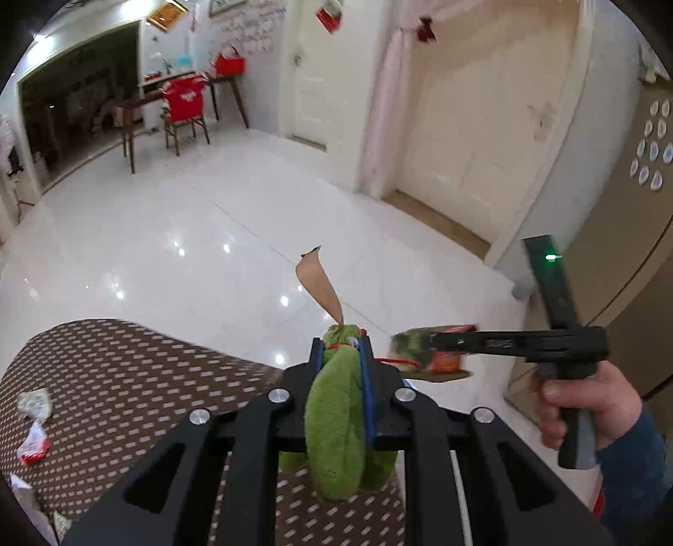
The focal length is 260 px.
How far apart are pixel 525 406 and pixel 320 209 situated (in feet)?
5.038

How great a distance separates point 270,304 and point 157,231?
94.5 cm

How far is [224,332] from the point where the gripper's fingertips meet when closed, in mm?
956

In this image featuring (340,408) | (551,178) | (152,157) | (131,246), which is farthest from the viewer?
(152,157)

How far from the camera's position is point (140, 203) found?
1.467 m

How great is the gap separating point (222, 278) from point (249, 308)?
22.9cm

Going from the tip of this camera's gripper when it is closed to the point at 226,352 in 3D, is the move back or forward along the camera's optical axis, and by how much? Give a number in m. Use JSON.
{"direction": "forward", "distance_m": 0.767}

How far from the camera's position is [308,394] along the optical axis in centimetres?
8.4

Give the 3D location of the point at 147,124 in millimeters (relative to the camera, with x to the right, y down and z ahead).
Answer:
(-2882, -2368, 2531)

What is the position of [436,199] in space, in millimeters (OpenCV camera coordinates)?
(693, -597, 1705)

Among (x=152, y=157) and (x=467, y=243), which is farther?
(x=152, y=157)

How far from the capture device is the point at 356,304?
3.678 ft

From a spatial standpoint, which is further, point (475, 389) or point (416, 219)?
point (416, 219)

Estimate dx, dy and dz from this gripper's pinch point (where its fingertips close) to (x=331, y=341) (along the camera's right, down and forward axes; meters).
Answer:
(-0.004, -0.006, -0.007)

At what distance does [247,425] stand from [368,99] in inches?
63.38

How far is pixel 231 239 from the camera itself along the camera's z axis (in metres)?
1.297

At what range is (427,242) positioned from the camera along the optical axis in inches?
58.00

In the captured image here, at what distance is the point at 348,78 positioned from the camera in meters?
1.200

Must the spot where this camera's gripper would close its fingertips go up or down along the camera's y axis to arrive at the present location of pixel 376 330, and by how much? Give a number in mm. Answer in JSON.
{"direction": "down", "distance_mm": 160}

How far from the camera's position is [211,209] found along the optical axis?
1.460 m

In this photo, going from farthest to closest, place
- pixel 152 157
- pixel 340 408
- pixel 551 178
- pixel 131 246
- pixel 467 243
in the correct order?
pixel 152 157
pixel 467 243
pixel 131 246
pixel 551 178
pixel 340 408

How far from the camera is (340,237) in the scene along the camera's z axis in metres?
1.403

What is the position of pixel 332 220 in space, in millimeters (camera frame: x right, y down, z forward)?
(-43, -363, 1497)

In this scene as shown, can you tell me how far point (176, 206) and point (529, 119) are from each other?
227.4 cm

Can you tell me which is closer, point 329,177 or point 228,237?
point 228,237

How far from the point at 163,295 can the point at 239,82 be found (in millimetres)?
2736

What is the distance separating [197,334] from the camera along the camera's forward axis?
92.4 centimetres
